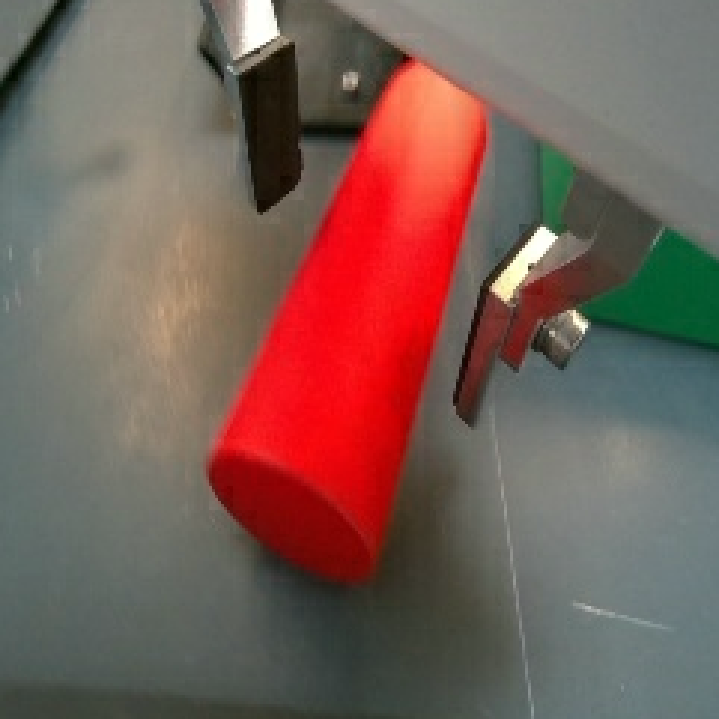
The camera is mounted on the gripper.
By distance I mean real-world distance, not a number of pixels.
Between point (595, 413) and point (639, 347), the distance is 35 millimeters.
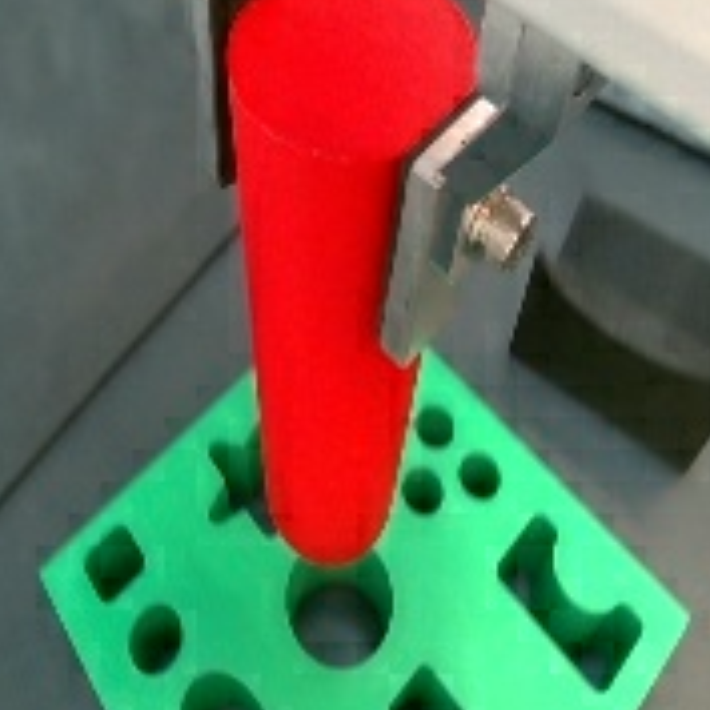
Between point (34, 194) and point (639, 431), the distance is 404 millimeters.
